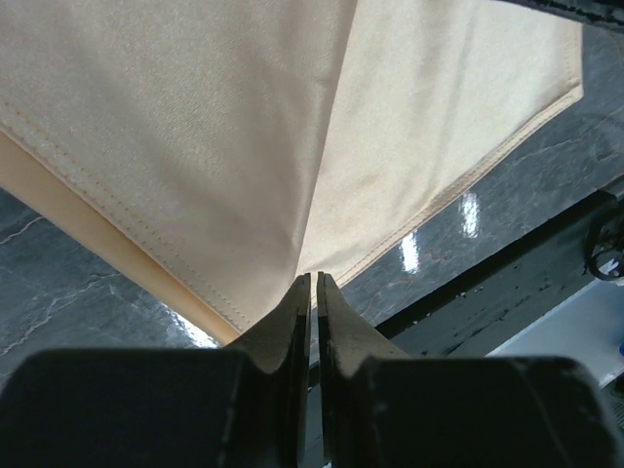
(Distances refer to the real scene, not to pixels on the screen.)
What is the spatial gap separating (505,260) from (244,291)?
21.5 centimetres

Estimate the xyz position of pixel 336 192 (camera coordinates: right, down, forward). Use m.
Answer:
(0.009, -0.020, 0.179)

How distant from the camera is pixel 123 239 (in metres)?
0.142

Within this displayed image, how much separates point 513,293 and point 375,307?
155 mm

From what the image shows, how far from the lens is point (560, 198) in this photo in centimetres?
28.3

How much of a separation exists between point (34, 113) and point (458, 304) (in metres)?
0.279

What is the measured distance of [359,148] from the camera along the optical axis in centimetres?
17.2

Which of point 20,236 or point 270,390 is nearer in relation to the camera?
point 270,390

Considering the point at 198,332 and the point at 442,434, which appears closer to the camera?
the point at 442,434

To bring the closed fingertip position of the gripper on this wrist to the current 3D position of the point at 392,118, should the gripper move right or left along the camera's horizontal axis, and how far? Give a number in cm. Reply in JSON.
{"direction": "right", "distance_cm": 3.5}

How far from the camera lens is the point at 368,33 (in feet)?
0.477

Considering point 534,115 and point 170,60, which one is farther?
point 534,115

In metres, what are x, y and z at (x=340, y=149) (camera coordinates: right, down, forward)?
(0.010, -0.038, 0.168)

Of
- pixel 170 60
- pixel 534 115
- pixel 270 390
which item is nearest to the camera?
pixel 270 390

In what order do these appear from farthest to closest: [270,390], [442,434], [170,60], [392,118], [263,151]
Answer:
[392,118]
[263,151]
[170,60]
[270,390]
[442,434]

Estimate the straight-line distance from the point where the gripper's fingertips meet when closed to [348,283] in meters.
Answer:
0.074

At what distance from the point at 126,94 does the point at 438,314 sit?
0.812 ft

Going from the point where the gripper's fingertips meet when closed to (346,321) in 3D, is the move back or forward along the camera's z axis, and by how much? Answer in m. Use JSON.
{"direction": "back", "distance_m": 0.050}

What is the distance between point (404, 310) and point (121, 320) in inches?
7.12

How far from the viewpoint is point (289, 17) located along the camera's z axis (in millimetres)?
128

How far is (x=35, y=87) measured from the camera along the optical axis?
109 mm

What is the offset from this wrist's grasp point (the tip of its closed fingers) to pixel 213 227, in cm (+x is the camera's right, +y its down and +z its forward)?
(-4.2, -2.2, 1.0)

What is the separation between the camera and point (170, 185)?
0.141 m

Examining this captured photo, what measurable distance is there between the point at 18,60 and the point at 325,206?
12.0 cm

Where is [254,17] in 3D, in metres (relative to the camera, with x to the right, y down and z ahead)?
(-0.020, -0.071, 0.123)

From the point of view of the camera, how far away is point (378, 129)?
171 mm

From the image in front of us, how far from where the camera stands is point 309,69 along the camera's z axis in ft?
0.466
